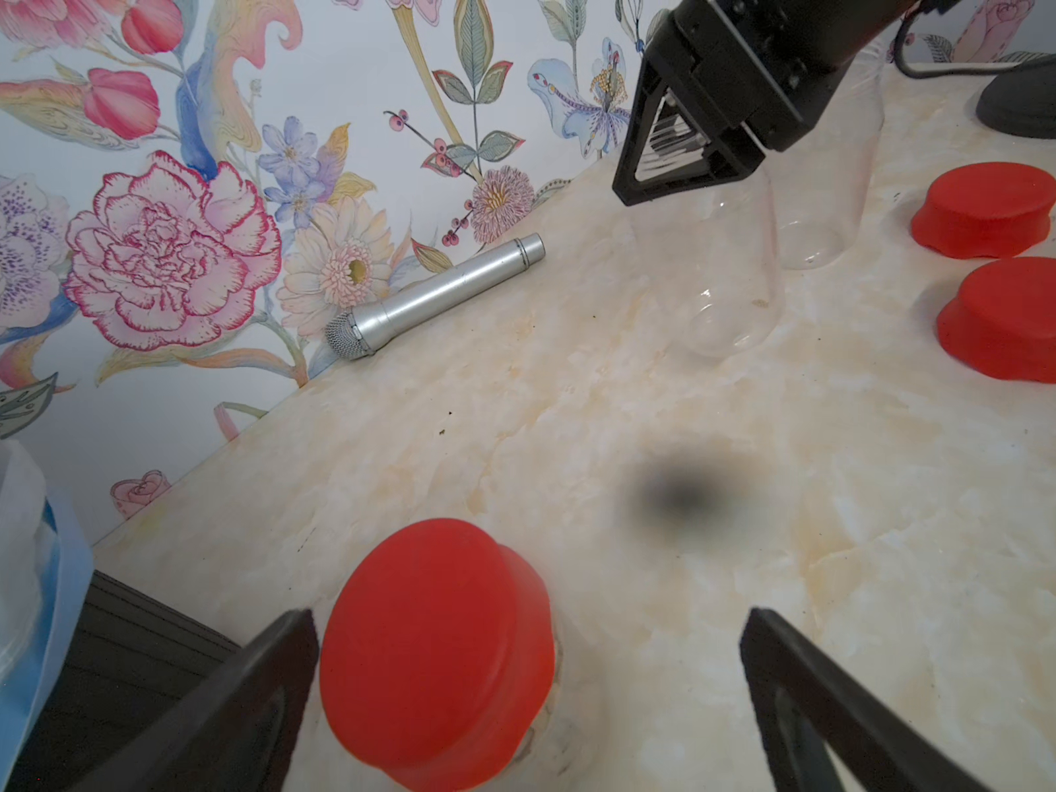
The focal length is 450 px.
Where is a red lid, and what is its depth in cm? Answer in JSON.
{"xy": [437, 645], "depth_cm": 13.0}
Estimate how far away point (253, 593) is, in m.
0.318
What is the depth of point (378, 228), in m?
0.443
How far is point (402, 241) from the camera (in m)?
0.462
